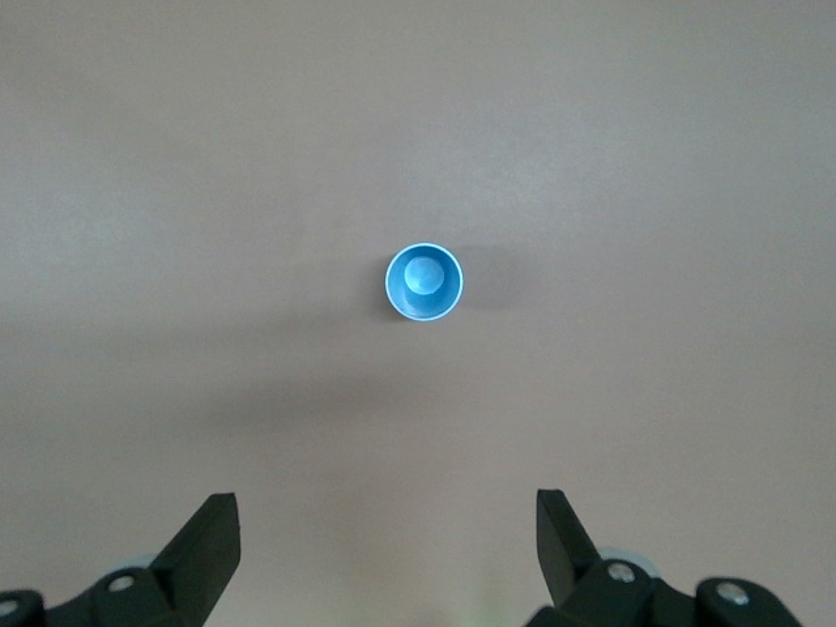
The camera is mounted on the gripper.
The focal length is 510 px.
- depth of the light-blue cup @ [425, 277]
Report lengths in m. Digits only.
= 0.613
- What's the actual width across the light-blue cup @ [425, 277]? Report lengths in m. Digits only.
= 0.089
